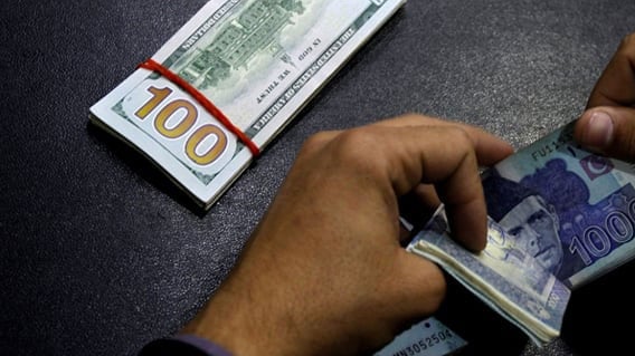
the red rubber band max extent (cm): 7
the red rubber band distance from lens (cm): 51
